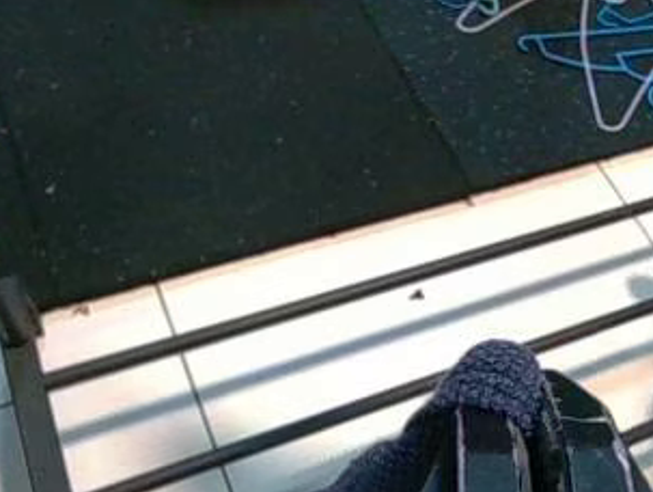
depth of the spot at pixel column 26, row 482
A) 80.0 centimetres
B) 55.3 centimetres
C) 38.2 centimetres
A
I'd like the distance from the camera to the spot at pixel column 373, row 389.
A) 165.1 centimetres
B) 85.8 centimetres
B
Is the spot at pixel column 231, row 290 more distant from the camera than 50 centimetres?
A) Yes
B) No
A
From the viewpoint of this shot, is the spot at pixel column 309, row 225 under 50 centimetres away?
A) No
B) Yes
A
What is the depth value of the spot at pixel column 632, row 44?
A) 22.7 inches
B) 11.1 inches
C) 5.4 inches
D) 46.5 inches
D
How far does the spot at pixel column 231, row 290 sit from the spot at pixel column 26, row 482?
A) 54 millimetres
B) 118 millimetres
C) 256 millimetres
C
